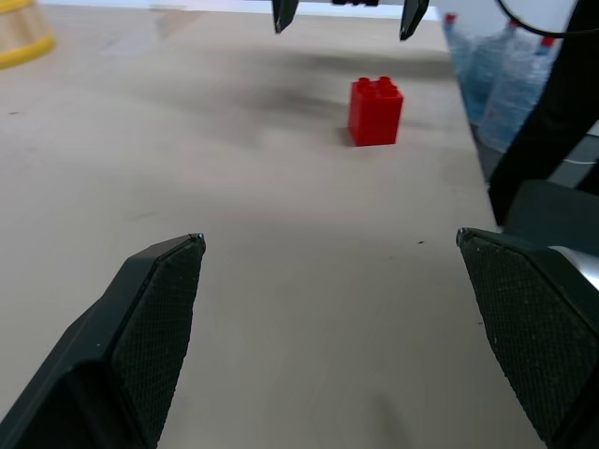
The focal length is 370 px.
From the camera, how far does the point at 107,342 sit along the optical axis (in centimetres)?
5.8

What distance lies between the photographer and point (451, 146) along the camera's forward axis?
281 millimetres

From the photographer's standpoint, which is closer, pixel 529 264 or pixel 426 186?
pixel 529 264

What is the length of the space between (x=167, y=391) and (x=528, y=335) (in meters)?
0.073

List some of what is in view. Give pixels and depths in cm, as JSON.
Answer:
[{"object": "red cube", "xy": [377, 112], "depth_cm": 26.0}]

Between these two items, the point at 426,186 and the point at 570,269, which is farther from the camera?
the point at 426,186

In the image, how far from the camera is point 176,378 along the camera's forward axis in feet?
0.260

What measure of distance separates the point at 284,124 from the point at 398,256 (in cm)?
16.4

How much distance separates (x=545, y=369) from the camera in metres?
0.067

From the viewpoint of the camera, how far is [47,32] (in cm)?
47.2

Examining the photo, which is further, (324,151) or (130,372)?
(324,151)

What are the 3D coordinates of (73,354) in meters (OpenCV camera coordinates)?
(-0.035, 0.020, 0.056)

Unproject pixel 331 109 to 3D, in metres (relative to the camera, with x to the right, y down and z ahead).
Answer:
(0.028, -0.102, 0.325)

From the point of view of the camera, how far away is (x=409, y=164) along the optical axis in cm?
26.8

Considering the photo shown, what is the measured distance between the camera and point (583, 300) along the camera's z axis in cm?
6.2

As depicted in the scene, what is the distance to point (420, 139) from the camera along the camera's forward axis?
28.9 cm

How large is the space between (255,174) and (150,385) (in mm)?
207

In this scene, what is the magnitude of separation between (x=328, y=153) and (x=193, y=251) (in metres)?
0.200
